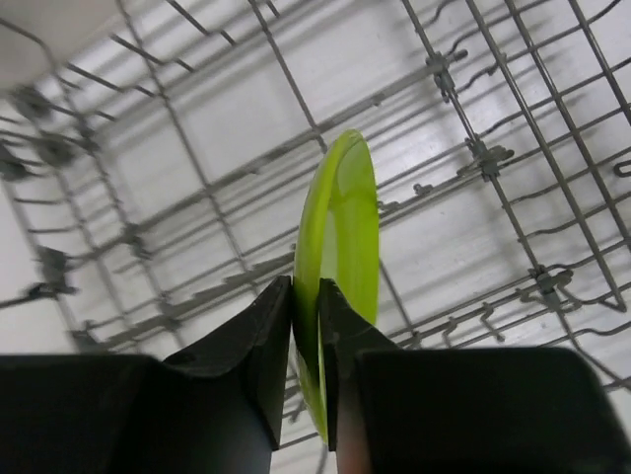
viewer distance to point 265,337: 0.087 m
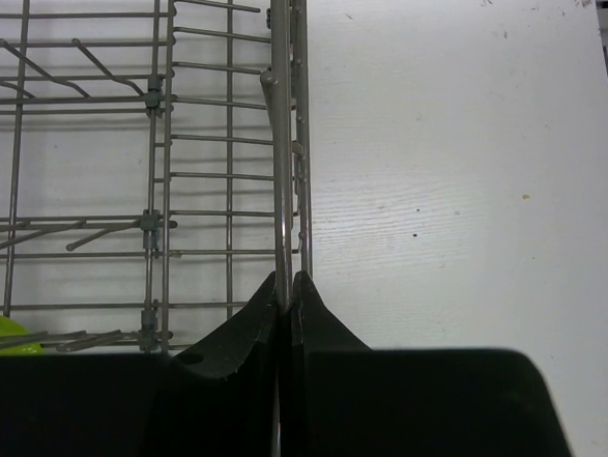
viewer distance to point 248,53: 0.367 m
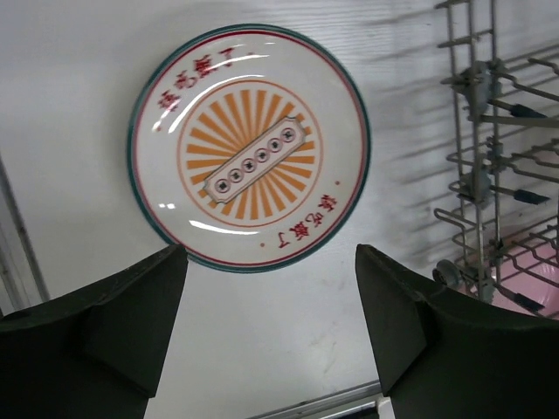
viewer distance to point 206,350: 0.361 m
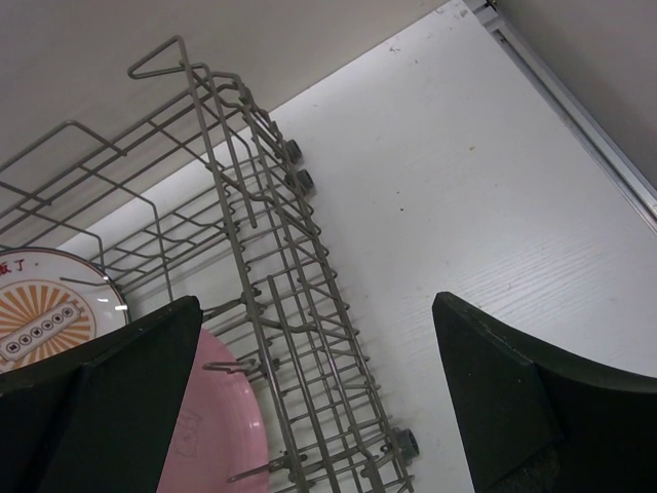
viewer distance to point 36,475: 0.068 m
